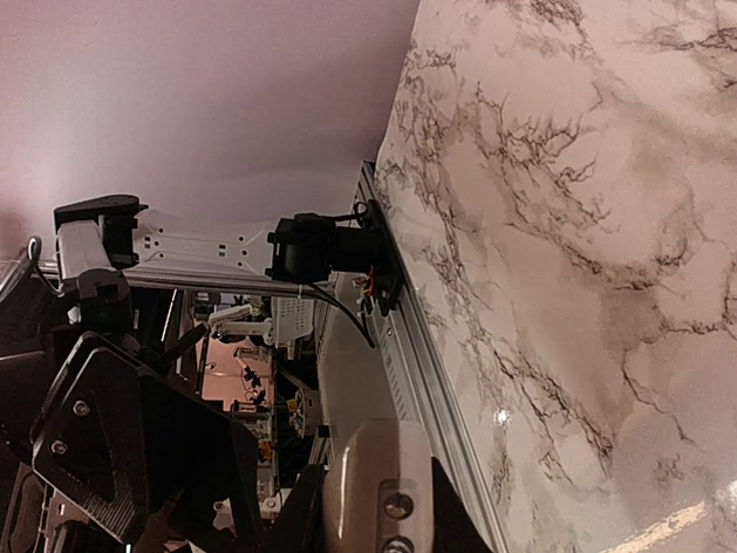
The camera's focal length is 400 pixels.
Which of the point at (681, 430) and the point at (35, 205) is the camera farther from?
The point at (35, 205), I'd say.
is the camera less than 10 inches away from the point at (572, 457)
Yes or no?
Yes.
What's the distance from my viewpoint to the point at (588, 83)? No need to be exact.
Maybe 8 inches.
